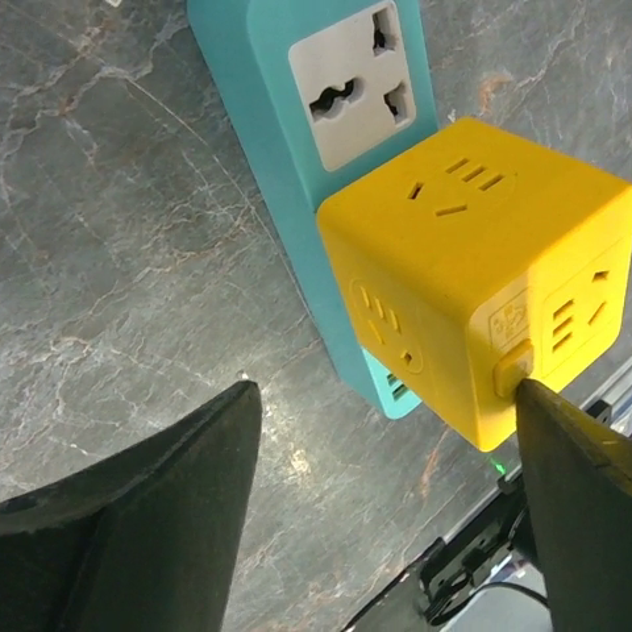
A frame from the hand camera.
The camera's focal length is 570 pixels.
Query: To stop the yellow socket cube at <478, 236> from being pushed sideways into the teal power strip, which side of the yellow socket cube at <478, 236> should a stopper go on, left or right, as the camera sees it?
Result: left
Query: A pointer held at the teal power strip should indicate the yellow socket cube at <478, 236>. Which way in the image does it aim horizontally, right or left?
Result: right
Query: Suppose you tipped the photo onto its side so its top edge faced right. Which of the yellow socket cube at <478, 236> or the teal power strip would sit nearer the left edge?
Result: the yellow socket cube
